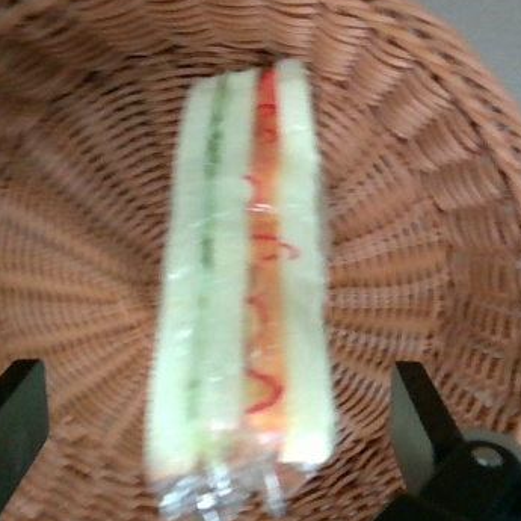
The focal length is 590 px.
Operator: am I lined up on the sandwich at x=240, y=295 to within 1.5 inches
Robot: yes
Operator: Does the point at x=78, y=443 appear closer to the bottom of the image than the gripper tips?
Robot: Yes.
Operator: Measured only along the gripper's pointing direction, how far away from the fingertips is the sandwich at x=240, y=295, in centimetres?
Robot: Something like 1.4 centimetres.
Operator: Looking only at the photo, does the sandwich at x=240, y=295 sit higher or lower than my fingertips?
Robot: The sandwich at x=240, y=295 is higher in the photo.
